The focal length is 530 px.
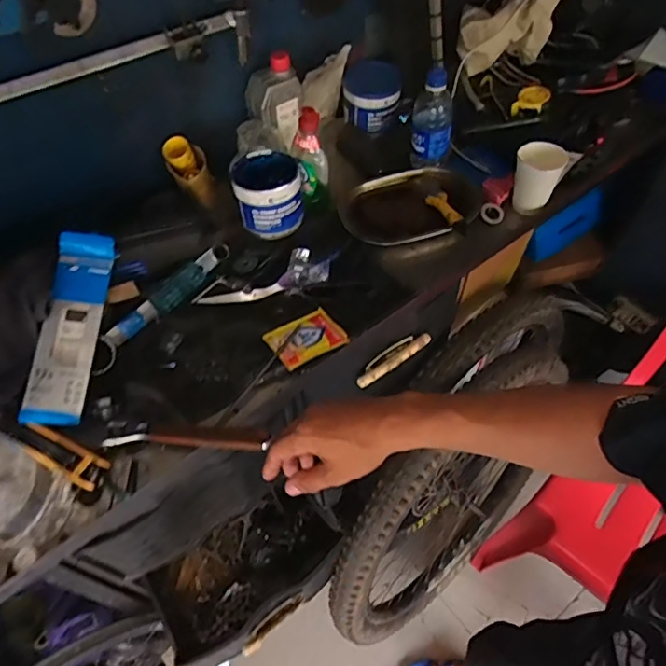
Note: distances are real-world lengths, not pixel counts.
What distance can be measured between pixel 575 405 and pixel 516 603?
1.04 meters

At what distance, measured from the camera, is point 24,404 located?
616 mm

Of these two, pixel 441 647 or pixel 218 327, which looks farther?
pixel 441 647

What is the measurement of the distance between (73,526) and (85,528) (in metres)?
0.02

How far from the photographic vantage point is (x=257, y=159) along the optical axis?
0.81m

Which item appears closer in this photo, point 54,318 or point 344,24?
point 54,318

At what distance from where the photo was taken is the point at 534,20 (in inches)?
35.44

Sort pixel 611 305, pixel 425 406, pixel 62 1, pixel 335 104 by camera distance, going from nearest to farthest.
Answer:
pixel 425 406, pixel 62 1, pixel 335 104, pixel 611 305

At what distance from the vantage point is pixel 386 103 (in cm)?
90.5

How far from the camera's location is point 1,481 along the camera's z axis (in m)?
0.59

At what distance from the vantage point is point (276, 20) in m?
0.78

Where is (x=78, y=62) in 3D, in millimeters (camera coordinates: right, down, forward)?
(-311, -331, 653)

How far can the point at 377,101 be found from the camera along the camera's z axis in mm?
907

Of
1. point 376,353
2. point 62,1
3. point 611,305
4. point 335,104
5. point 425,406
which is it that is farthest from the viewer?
point 611,305

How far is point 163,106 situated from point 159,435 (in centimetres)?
46.3

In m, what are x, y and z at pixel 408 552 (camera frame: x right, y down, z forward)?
(0.169, 0.493, 1.197)

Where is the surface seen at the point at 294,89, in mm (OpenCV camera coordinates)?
(-59, -375, 819)

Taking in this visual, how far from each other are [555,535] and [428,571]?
1.110 feet

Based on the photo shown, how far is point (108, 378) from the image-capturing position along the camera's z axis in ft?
2.22

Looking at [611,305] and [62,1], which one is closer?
[62,1]

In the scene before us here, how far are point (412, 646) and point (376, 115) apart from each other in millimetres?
1128

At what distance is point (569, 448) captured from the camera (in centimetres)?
44.4

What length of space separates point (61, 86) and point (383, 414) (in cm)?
56.0
